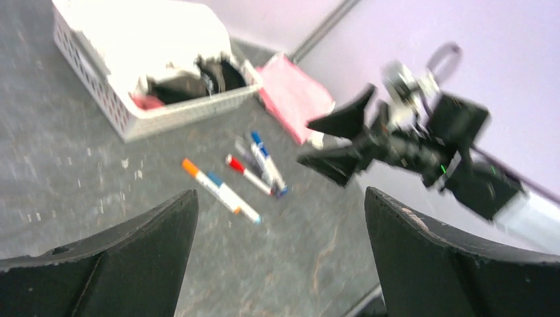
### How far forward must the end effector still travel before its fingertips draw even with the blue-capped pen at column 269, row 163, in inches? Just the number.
11.4

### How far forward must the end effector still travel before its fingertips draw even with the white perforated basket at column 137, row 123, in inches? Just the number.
8.0

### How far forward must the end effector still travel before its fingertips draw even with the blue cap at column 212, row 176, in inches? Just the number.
8.2

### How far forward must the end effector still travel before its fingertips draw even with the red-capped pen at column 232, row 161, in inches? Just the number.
9.9

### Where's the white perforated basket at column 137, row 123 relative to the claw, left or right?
left

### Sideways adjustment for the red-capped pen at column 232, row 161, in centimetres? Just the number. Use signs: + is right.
-9.3

